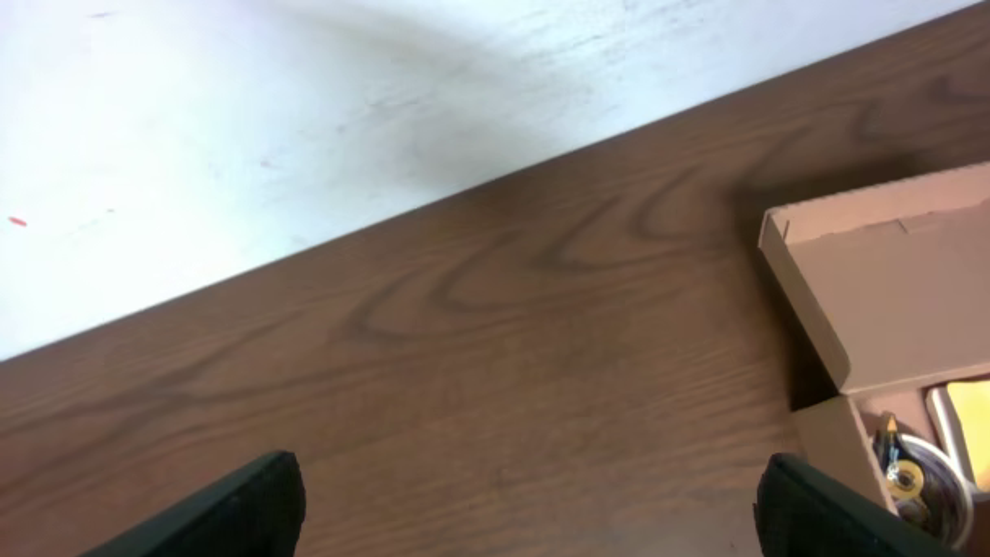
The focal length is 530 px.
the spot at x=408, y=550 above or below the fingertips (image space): below
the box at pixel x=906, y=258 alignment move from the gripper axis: 29.3 cm right, 8.0 cm down
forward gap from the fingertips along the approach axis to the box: 30.4 cm
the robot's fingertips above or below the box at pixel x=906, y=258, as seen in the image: below
